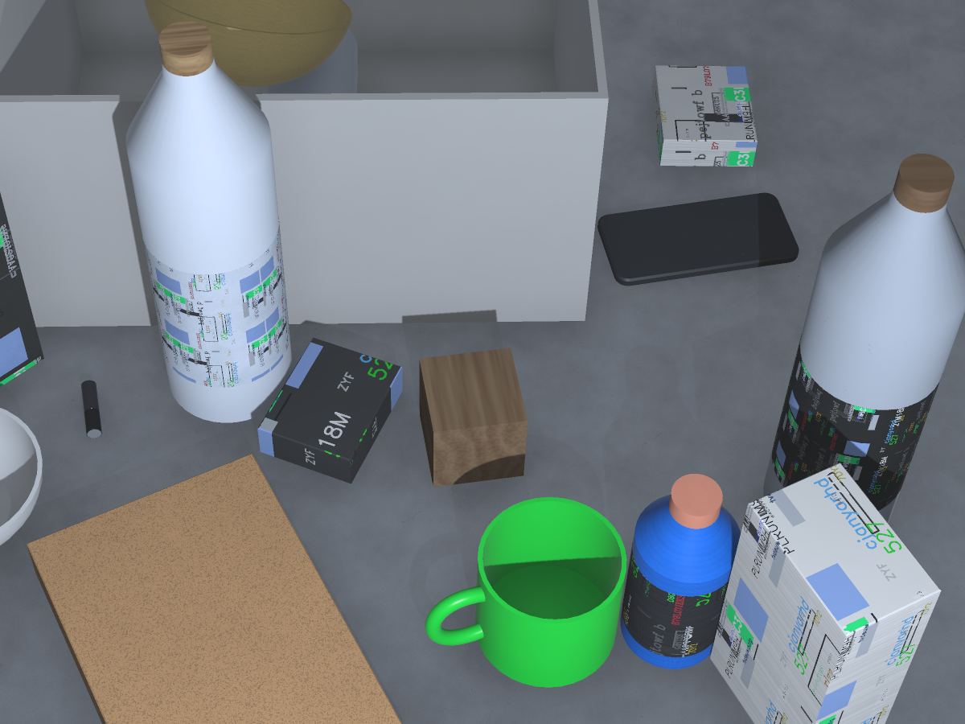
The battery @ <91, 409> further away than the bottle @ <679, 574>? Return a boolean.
true
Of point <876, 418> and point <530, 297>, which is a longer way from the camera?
point <530, 297>
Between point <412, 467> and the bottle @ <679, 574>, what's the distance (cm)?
approximately 24 centimeters
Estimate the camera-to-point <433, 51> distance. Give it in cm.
approximately 149 centimeters
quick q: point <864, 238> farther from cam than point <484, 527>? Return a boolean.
false
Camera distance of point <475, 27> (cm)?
approximately 148 centimeters
